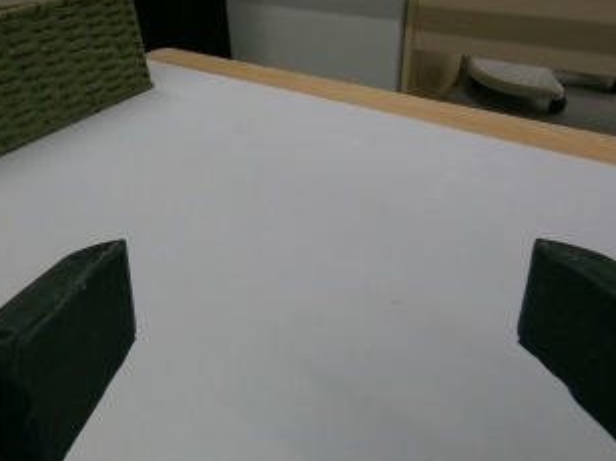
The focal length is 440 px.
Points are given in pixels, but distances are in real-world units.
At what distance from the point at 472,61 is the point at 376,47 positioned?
0.539 meters

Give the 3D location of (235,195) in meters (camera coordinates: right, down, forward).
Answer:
(-0.058, -0.028, 0.348)

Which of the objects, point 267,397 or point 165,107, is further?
point 165,107

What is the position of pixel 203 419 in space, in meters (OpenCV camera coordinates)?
(-0.050, 0.091, 0.206)

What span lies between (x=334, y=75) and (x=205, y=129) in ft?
4.286

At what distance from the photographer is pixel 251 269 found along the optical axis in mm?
283

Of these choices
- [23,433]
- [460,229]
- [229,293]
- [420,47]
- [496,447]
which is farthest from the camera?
[420,47]

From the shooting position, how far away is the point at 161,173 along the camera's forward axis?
1.247 feet

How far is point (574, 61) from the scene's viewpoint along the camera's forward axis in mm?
1225

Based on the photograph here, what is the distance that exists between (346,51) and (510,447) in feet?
5.075

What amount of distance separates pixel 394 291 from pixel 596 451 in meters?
0.117

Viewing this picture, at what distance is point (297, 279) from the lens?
0.274 metres

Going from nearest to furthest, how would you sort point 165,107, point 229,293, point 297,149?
point 229,293 < point 297,149 < point 165,107

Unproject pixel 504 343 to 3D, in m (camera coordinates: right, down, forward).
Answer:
(0.102, 0.059, 0.232)

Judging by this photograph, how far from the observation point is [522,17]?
123.4 cm

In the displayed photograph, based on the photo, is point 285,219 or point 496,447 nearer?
point 496,447

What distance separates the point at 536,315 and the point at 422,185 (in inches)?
10.36

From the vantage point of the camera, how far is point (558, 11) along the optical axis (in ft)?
3.874

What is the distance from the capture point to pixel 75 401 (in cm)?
7.2

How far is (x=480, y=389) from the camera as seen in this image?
0.213m

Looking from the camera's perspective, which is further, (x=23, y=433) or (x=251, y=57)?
(x=251, y=57)

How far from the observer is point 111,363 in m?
0.084

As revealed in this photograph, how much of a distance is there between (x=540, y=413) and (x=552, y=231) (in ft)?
0.452
